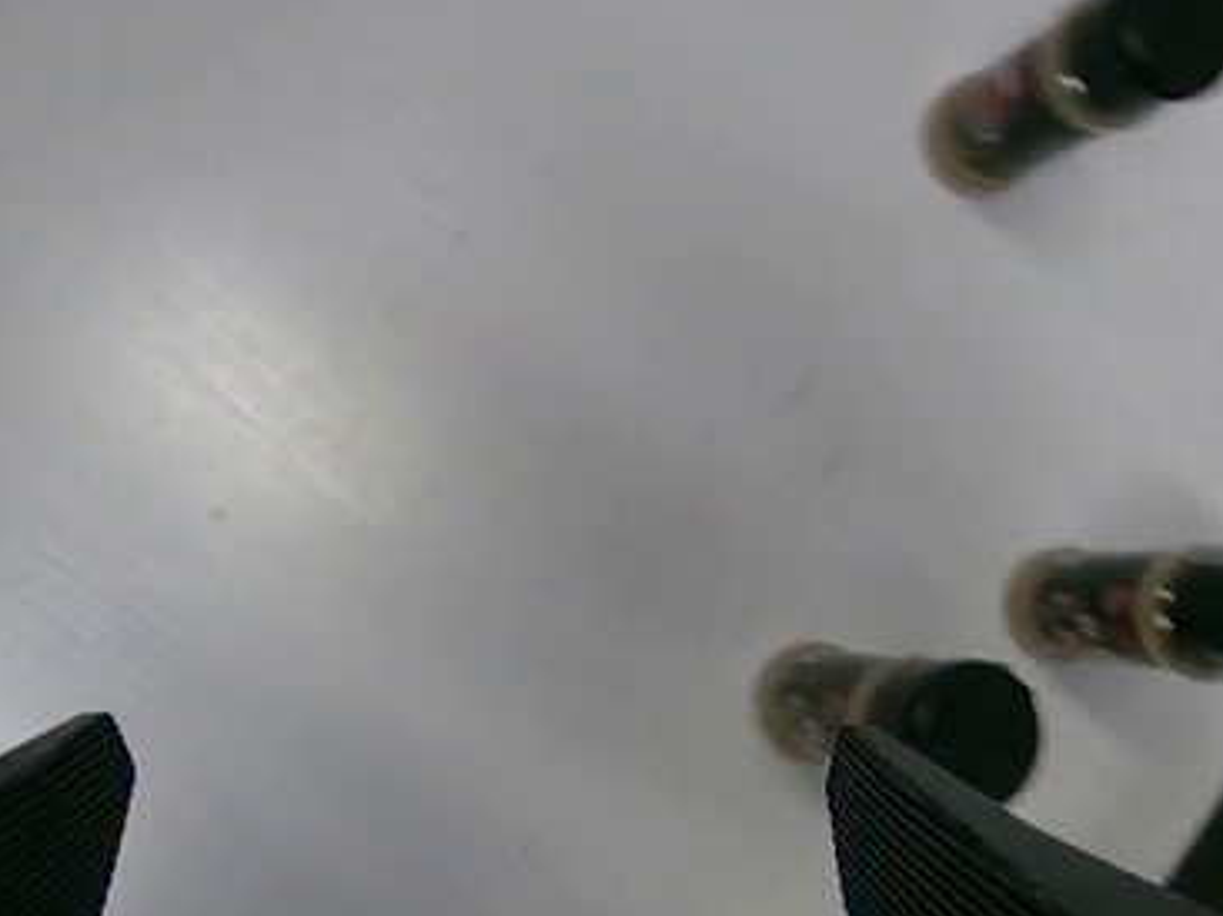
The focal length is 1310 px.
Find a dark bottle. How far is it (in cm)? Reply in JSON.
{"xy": [1141, 45], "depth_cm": 33.6}
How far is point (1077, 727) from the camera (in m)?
0.445
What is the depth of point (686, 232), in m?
0.414
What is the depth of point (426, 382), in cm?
40.0
